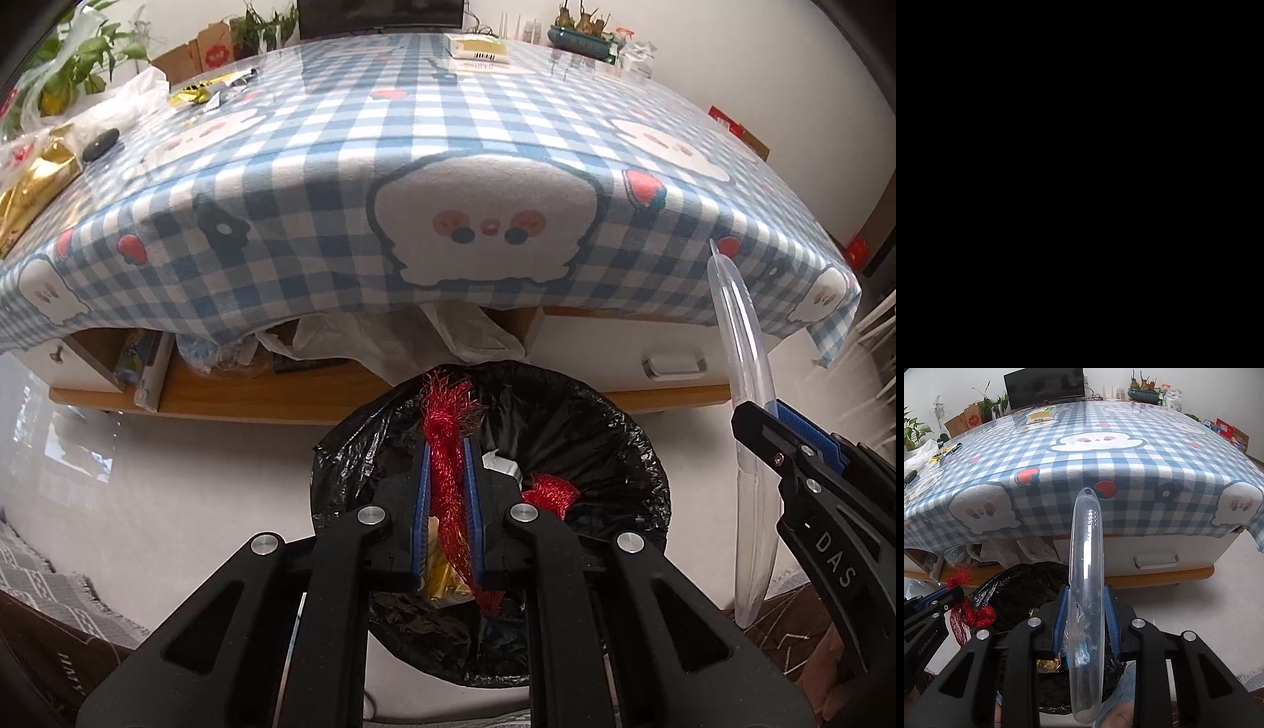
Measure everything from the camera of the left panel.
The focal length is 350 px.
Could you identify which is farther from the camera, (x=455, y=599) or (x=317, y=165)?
(x=455, y=599)

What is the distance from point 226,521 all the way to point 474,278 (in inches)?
21.24

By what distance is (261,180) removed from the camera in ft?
0.377

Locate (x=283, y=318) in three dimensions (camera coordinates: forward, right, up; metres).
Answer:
(0.193, -0.098, 0.030)

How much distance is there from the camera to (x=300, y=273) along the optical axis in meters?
0.165

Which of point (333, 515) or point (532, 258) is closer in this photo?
point (532, 258)

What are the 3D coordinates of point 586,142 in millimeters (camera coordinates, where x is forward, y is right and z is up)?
(140, 74, 117)

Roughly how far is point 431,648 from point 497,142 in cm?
32.2

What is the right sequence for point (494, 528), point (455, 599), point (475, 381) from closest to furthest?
point (494, 528), point (475, 381), point (455, 599)

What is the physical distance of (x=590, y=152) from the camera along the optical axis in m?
0.133

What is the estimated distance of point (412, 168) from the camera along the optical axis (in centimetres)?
12.1

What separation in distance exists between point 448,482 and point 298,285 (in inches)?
5.14

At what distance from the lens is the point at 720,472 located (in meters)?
0.519

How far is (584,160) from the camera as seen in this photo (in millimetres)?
127

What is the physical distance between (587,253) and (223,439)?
1.968 ft

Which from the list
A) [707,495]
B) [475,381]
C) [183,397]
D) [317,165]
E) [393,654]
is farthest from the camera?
[707,495]

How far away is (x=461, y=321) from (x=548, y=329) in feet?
0.264

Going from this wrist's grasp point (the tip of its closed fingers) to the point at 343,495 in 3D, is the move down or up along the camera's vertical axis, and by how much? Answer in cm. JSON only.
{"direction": "down", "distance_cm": 5.7}

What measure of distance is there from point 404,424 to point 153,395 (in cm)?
37.1

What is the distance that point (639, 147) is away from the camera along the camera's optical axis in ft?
0.500

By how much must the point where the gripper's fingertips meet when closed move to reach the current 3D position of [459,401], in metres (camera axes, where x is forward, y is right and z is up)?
(0.004, 0.006, 0.022)

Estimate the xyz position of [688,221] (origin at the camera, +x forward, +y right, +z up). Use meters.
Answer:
(0.134, 0.126, 0.076)

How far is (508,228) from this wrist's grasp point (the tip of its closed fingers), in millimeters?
104

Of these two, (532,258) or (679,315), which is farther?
(679,315)

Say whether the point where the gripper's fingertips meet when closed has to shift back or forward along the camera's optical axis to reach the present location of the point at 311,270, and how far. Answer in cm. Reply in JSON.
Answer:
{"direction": "forward", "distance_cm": 3.3}

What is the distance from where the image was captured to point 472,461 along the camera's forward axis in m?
0.099

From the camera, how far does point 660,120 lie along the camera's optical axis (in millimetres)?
209
